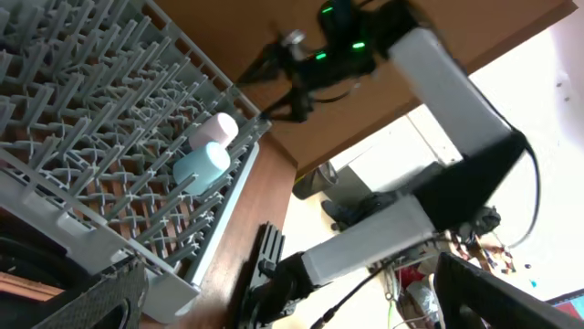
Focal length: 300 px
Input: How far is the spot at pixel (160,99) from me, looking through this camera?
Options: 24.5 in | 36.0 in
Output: 24.5 in
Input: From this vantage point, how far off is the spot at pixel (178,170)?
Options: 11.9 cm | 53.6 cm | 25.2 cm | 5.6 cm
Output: 53.6 cm
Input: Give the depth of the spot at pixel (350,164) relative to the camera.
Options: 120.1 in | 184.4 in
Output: 120.1 in
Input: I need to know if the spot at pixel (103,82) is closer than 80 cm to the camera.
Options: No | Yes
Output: Yes
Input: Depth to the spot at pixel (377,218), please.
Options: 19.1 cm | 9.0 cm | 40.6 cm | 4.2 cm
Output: 40.6 cm
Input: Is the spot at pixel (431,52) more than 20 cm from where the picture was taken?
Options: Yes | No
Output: Yes
